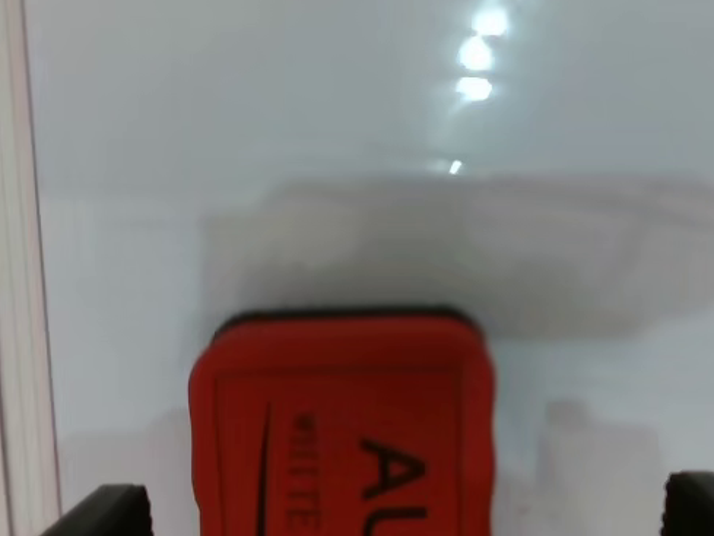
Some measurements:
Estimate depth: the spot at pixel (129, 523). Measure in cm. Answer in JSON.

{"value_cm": 10.7}

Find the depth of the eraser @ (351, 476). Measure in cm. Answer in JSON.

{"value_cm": 15.5}

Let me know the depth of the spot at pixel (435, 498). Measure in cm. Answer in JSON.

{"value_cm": 15.5}

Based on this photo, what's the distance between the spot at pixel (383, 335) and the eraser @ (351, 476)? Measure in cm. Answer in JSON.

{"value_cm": 2.6}

